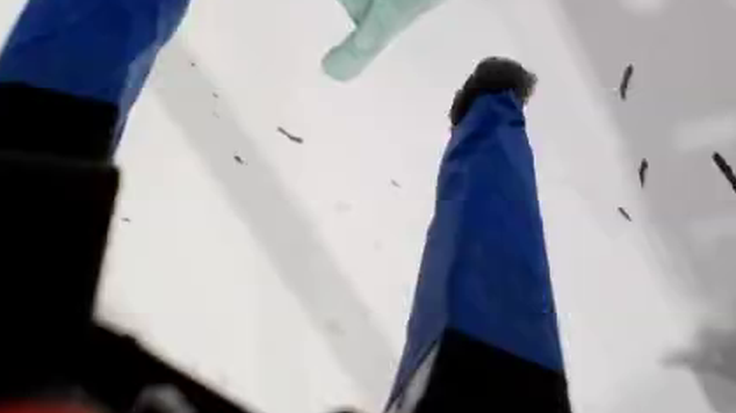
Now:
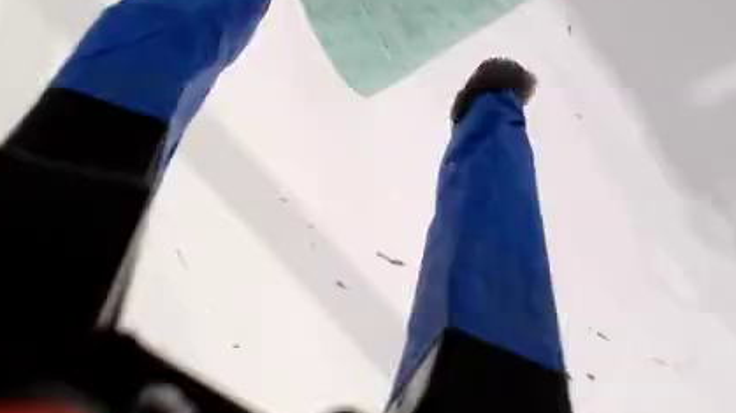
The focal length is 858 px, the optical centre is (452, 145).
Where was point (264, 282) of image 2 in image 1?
[163, 151]
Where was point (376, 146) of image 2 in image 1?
[290, 15]
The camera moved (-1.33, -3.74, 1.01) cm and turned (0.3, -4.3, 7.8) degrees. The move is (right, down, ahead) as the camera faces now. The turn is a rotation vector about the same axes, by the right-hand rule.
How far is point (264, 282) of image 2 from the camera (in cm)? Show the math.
Match in image 1: (163, 151)
Lens distortion: small
With the camera's turn undone = (163, 151) rotated by (-0.3, 4.3, -7.8) degrees = (237, 189)
Shift in y = 189 − 282 = -93 px
Pixels from centre = 189 − 145 = 44 px
Depth = (focal length × move down − pixels from centre × move ahead) ÷ shift = (858 × (-3.74) − 44 × 1.01) ÷ (-93) = (-3208.92 − 44.44) ÷ (-93) = -3253.36 ÷ (-93) = 35.0 cm
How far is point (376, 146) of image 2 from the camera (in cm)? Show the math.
Match in image 1: (290, 15)
Lens distortion: small
With the camera's turn undone = (290, 15) rotated by (-0.3, 4.3, -7.8) degrees = (340, 40)
Shift in y = 40 − 146 = -106 px
Pixels from centre = 40 − 145 = -105 px
Depth = (focal length × move down − pixels from centre × move ahead) ÷ shift = (858 × (-3.74) − (-105) × 1.01) ÷ (-106) = (-3208.92 − (-106.05)) ÷ (-106) = -3102.87 ÷ (-106) = 29.3 cm
